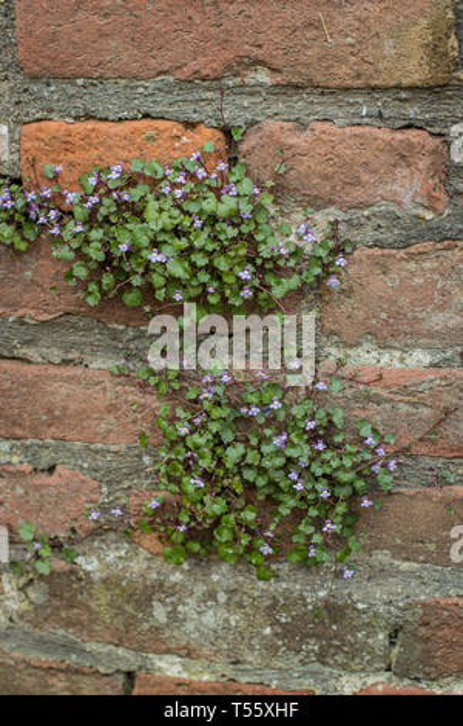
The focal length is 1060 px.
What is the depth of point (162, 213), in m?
0.528
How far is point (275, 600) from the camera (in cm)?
57.6
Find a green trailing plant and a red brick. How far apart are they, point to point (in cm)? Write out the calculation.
Green trailing plant: pixel (261, 474), depth ≈ 55.7 cm
Red brick: pixel (349, 164), depth ≈ 52.4 cm
Difference in the image plane ≈ 16.3 cm
Depth difference = 55.7 - 52.4 = 3.3 cm
Distance = √(difference in the image plane² + depth difference²) = √(16.3² + 3.3²) = 16.6 cm
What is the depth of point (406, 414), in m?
0.548
